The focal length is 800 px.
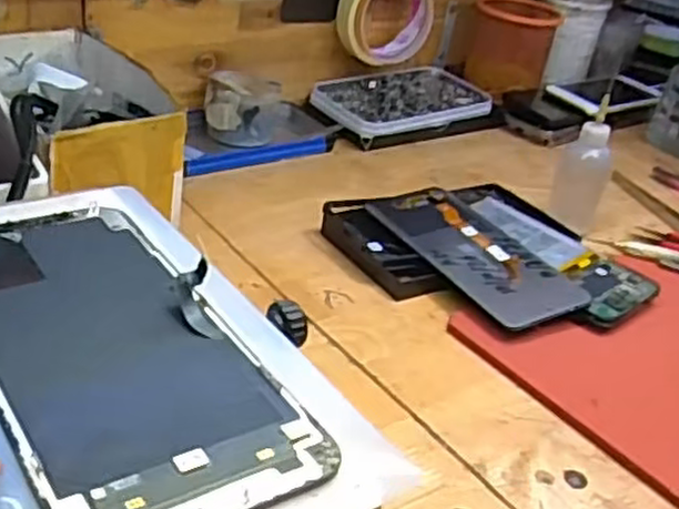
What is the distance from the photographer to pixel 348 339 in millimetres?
487

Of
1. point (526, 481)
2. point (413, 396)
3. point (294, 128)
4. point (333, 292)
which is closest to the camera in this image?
point (526, 481)

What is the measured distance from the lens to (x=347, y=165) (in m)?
0.694

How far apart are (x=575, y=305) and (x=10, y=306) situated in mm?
374

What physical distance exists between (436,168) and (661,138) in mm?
256

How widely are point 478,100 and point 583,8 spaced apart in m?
0.147

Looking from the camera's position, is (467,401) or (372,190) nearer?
(467,401)

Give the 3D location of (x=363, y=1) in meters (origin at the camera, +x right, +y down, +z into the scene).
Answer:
(0.020, -0.225, 0.729)

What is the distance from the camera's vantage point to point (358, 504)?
0.660 ft

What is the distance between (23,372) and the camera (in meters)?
0.220

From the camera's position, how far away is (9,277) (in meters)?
0.257

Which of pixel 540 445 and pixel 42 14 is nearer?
pixel 540 445

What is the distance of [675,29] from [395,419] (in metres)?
0.670

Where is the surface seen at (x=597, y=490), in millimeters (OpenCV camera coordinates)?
(129, 119, 412)

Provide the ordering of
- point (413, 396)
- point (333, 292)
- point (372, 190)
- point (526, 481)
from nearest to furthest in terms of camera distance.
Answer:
point (526, 481), point (413, 396), point (333, 292), point (372, 190)

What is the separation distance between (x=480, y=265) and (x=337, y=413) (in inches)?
12.94

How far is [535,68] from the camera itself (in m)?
0.832

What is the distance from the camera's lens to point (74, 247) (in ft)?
0.915

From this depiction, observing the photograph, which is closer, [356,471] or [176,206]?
[356,471]

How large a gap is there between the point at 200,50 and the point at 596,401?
1.442 feet

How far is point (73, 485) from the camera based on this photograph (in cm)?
18.7

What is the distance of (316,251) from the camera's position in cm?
56.8

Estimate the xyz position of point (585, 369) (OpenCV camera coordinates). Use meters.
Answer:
(0.145, 0.069, 0.490)
